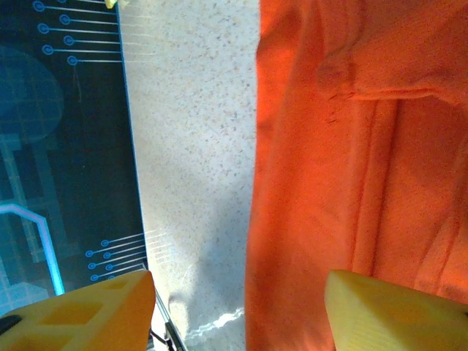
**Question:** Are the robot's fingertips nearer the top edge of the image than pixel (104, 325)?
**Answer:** yes

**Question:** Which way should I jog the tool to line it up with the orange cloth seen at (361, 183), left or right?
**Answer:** right

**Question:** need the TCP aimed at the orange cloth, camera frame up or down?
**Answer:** up

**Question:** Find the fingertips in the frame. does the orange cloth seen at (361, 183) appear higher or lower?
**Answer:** higher

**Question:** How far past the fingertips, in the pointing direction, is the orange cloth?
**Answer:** about 2.0 in

